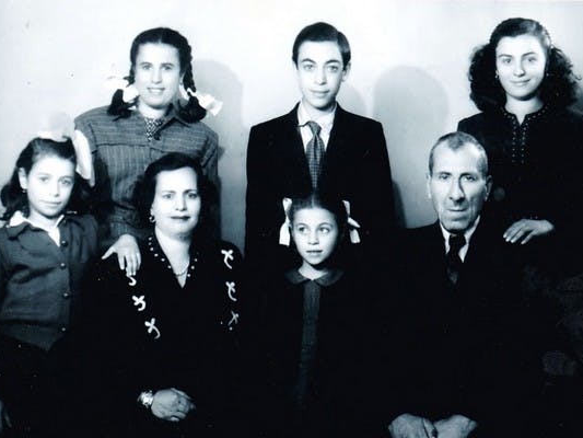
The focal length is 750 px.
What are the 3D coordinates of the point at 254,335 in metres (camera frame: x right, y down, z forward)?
(-0.07, 0.21, 1.38)

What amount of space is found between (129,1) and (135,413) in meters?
0.83

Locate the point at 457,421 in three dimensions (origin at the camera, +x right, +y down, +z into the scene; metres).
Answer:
(0.28, 0.35, 1.28)

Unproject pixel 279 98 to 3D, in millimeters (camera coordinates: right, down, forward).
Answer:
(-27, -268, 1665)

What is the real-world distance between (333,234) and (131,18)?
63 cm

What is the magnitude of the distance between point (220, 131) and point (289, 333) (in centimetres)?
53

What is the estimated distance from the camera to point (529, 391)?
1.32 m

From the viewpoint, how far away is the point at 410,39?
1629mm

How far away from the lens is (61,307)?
1.36 meters

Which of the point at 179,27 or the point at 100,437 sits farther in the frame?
the point at 179,27

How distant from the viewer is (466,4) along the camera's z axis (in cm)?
162

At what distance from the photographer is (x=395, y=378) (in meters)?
1.35

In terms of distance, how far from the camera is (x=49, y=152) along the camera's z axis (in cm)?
139

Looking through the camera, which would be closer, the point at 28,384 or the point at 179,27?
the point at 28,384

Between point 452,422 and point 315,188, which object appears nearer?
point 452,422

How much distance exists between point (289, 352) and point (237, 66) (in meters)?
0.65

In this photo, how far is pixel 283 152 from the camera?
60.8 inches

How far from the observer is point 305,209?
1380 millimetres

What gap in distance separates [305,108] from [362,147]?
0.47ft

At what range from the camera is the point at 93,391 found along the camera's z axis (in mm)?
1329

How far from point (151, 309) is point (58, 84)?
54cm
